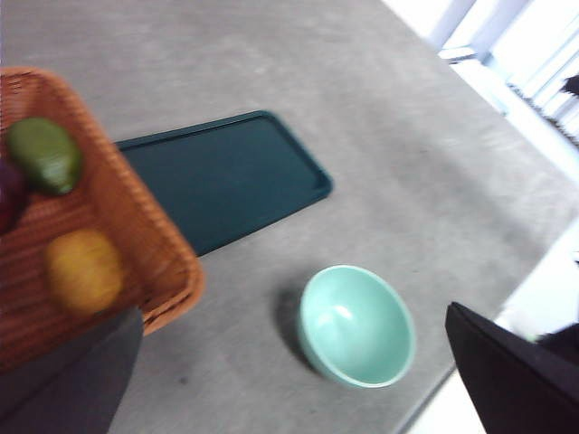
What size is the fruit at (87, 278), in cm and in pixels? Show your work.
Actual size: about 6.6 cm
Edge pixels: (72, 233), (98, 311)
Apparent size = sqrt((98 - 72)^2 + (311 - 233)^2) = 82 px
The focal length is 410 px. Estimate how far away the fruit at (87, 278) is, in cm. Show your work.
Depth = focal length * actual size / apparent size = 410 * 6.6 / 82 = 33.0 cm
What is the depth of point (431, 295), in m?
0.53
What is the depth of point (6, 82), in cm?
39.2
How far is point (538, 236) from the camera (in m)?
0.70
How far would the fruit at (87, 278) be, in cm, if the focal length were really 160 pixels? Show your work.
Depth = focal length * actual size / apparent size = 160 * 6.6 / 82 = 12.9 cm
